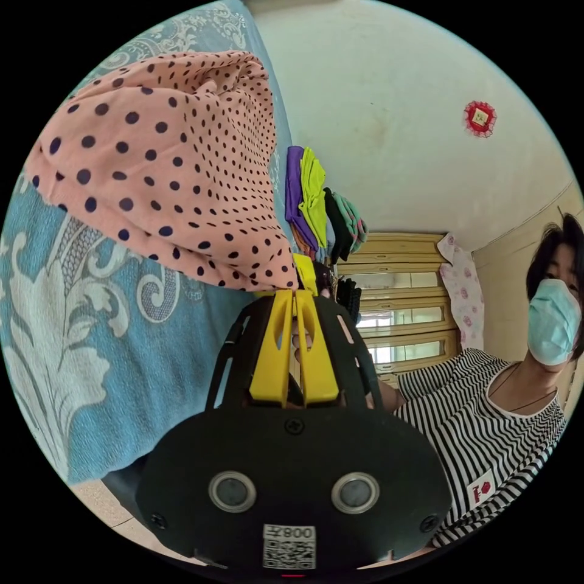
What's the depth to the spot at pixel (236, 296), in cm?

Depth: 22.4 cm.

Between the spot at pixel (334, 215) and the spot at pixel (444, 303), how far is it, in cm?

Best guess: 185.0 cm.

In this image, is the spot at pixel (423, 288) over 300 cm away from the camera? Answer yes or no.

no

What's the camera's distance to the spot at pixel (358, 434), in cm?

Maybe 4.3 cm.

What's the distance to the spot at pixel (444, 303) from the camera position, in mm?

Its depth is about 1645 mm.

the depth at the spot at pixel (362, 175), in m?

The depth is 1.067 m.

